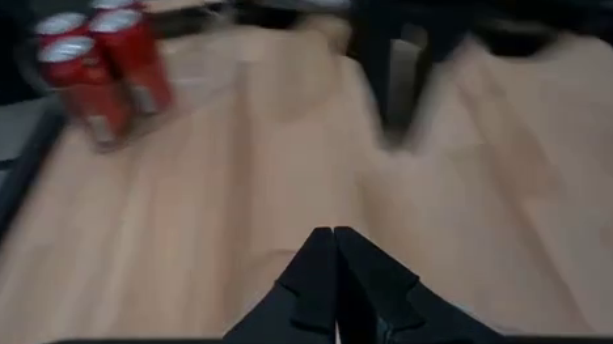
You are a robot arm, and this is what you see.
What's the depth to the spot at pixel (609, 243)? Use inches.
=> Maybe 14.0 in.
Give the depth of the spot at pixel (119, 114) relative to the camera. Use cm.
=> Roughly 50.4 cm from the viewpoint.
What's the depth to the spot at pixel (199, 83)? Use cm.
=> Somewhere near 58.4 cm.
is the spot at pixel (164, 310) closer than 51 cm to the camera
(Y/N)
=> Y
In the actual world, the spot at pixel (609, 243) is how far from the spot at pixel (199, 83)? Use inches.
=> The distance is about 19.4 in.
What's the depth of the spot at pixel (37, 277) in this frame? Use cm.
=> It's roughly 40.5 cm from the lens.
